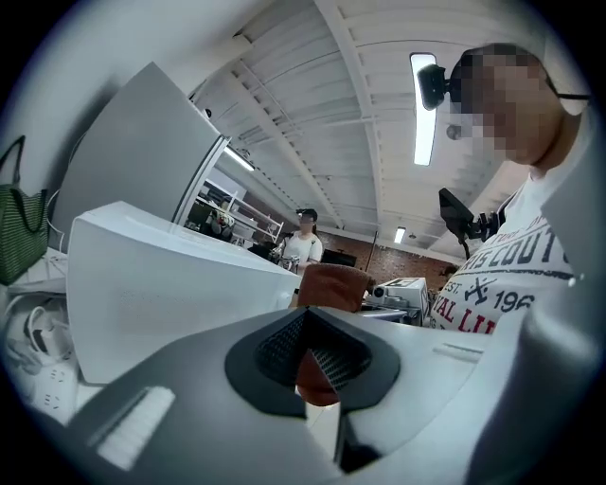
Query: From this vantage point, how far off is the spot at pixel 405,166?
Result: Approximately 187.8 cm
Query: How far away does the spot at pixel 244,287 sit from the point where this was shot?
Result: Approximately 25.5 cm
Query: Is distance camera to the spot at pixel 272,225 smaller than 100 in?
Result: No
